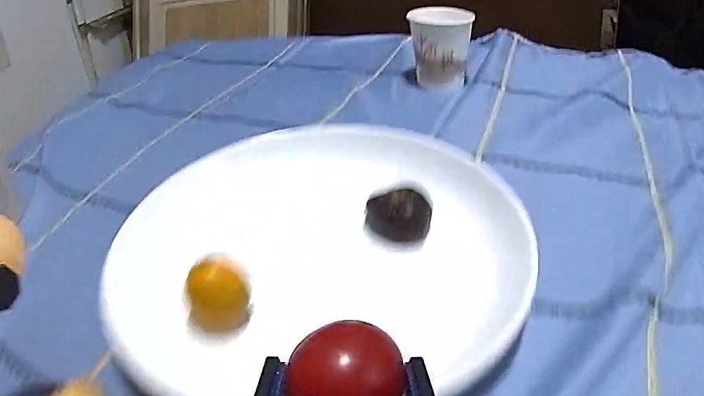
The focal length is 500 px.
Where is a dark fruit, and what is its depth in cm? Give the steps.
Location: (399, 215)
Edge pixels: (366, 215), (430, 215)
Apparent size = 430 − 366 = 64 px
Actual size ≈ 4.2 cm
Depth = focal length × actual size / apparent size = 500 × 4.2 / 64 = 32.8 cm
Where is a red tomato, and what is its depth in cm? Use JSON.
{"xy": [345, 365], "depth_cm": 10.9}
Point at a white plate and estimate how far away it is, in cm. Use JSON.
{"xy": [277, 201], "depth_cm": 36.4}
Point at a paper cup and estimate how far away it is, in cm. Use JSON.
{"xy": [439, 29], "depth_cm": 47.9}
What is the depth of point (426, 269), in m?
0.30
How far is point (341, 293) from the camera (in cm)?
29.4
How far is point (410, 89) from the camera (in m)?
0.54
